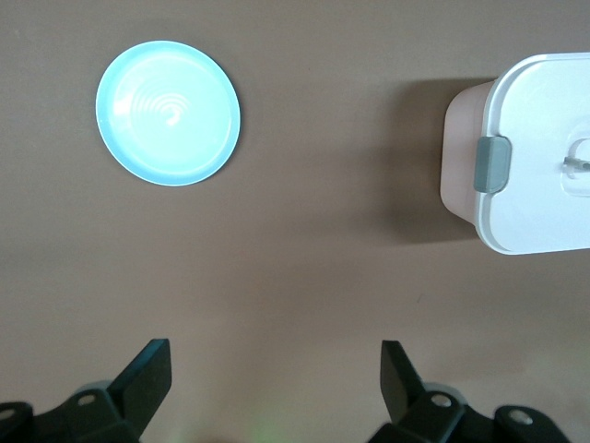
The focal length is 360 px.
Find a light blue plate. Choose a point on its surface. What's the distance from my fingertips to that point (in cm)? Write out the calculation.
Where the fingertips would meet: at (275, 360), depth ≈ 16.4 cm
Light blue plate: at (169, 108), depth ≈ 48.3 cm
Forward = object depth - fingertip depth = 48.3 - 16.4 = 31.9 cm
Right of the fingertips ≈ -16.5 cm
Down from the fingertips ≈ -22.1 cm
Total distance = sqrt(forward^2 + right^2 + down^2) = sqrt(31.9^2 + (-16.5)^2 + (-22.1)^2) = 42.2 cm
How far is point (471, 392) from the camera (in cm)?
70.9
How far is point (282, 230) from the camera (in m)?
0.558
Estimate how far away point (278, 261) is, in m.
0.571
